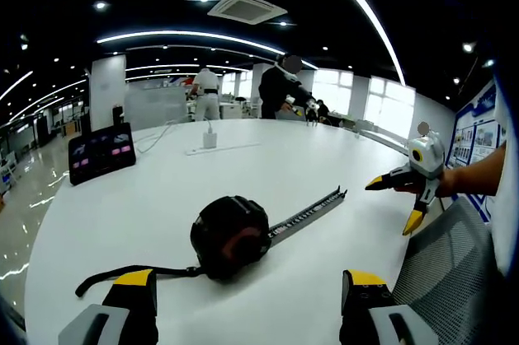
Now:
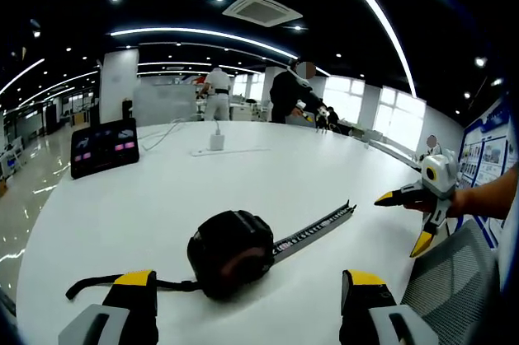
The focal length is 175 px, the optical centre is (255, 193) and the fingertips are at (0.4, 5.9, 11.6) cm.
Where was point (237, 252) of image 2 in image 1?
[235, 232]
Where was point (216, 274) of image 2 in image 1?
[218, 254]
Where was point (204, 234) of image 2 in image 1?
[205, 218]
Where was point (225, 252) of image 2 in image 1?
[225, 232]
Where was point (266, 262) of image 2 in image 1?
[264, 243]
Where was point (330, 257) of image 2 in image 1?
[324, 239]
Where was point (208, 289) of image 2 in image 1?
[210, 272]
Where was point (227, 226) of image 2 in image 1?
[225, 209]
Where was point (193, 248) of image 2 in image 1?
[196, 233]
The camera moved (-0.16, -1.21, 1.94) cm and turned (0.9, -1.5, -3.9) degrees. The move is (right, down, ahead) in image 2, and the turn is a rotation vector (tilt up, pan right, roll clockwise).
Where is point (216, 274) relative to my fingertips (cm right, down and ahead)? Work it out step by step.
In image 1: (218, 254)
Lens distortion: too large to triangulate
Estimated depth ~ 13.3 cm
Right of the camera ~ -3.3 cm
Down from the camera ~ 6.9 cm
From the fingertips = (right, down, depth) - fingertips = (-3.3, 6.9, 13.3) - (0.4, 5.9, 11.6) = (-3.7, 1.0, 1.7) cm
If I closed now, would that point be between the fingertips? no
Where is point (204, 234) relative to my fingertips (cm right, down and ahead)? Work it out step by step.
In image 1: (205, 218)
Lens distortion: small
Without the rotation = (205, 218) rotated by (-0.9, 1.5, 3.9) degrees = (208, 217)
Shift in y = 217 - 234 = -17 px
Pixels from centre = 217 - 193 = 24 px
Depth = (focal length * move down - pixels from centre * move ahead) / shift = (175 * (-1.21) - 24 * 1.94) / (-17) = (-211.75 - 46.56) / (-17) = -258.31 / (-17) = 15.2 cm
Right of the camera ~ -4.7 cm
Down from the camera ~ 3.8 cm
From the fingertips = (right, down, depth) - fingertips = (-4.7, 3.8, 15.2) - (0.4, 5.9, 11.6) = (-5.1, -2.1, 3.6) cm
If I closed now, would that point be between the fingertips? no
